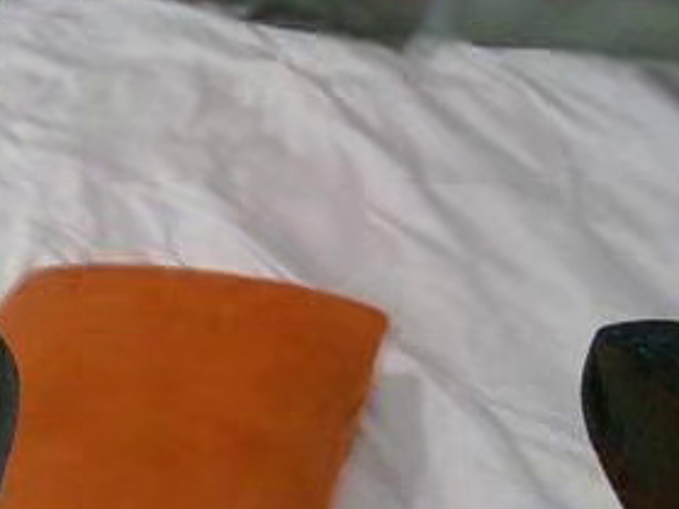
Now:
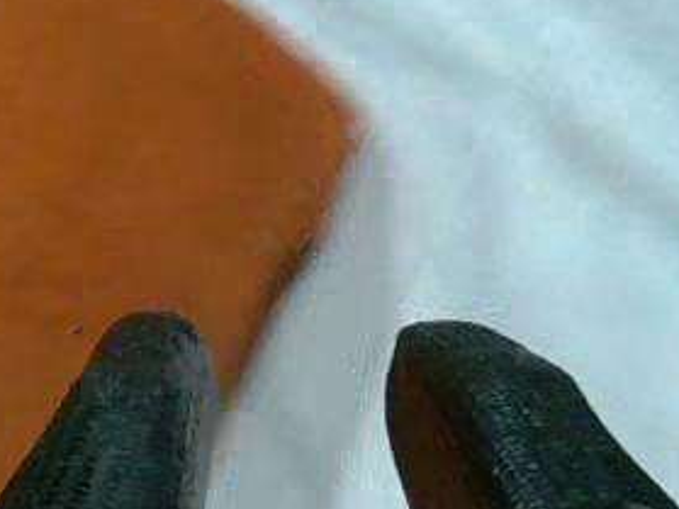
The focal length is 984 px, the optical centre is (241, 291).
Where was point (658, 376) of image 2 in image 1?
out of view
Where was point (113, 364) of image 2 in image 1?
on the gripper
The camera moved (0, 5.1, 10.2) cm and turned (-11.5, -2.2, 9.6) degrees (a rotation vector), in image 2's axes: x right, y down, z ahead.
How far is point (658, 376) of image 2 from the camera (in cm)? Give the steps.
In image 1: out of view, so can't triangulate
Depth by eye ≈ 31.6 cm
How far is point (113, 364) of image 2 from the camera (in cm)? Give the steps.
In image 1: it moves with the camera, so can't triangulate
Depth by eye ≈ 8.5 cm
